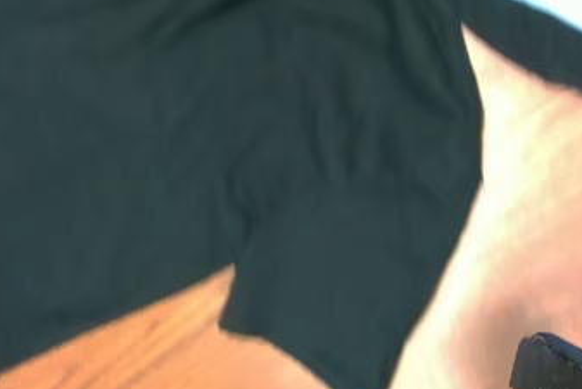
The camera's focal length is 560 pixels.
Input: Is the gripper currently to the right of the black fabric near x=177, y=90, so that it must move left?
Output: Yes.
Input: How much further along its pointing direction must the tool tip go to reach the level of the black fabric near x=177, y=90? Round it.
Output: The black fabric near x=177, y=90 is 16 in ahead.
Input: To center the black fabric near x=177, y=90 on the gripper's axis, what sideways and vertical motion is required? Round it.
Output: Shift 3 in to the left and 3 in down.
